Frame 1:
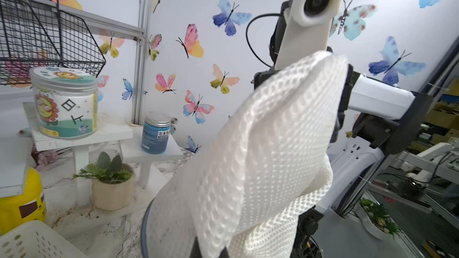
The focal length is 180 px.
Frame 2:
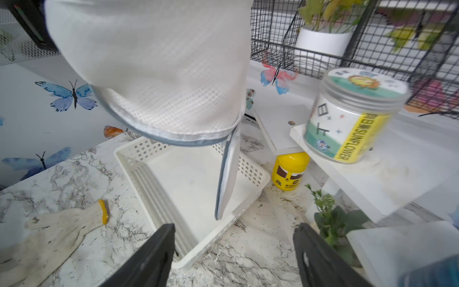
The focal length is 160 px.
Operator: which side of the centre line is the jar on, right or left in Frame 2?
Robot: Right
